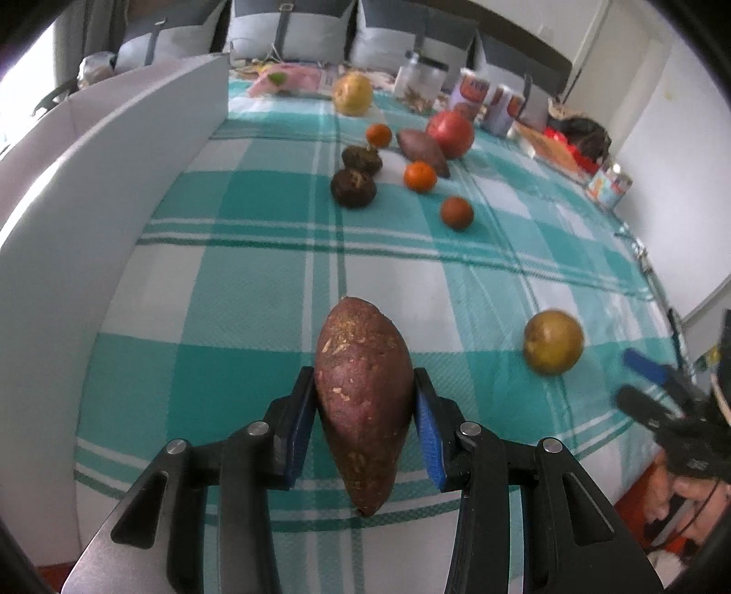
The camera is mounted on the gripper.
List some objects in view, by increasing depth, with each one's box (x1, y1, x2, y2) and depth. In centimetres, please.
1. yellow-brown round fruit: [523, 309, 584, 376], 15.3 cm
2. small orange fruit: [440, 196, 474, 231], 23.0 cm
3. small orange fruit: [403, 161, 437, 193], 25.1 cm
4. small orange fruit: [366, 123, 392, 148], 29.2 cm
5. red round fruit: [426, 111, 475, 159], 29.5 cm
6. yellow round fruit: [333, 73, 373, 117], 31.8 cm
7. pink plastic package: [247, 64, 337, 97], 34.1 cm
8. clear jar: [393, 51, 449, 113], 38.7 cm
9. metal can: [448, 68, 490, 122], 40.3 cm
10. metal can: [482, 85, 525, 138], 41.3 cm

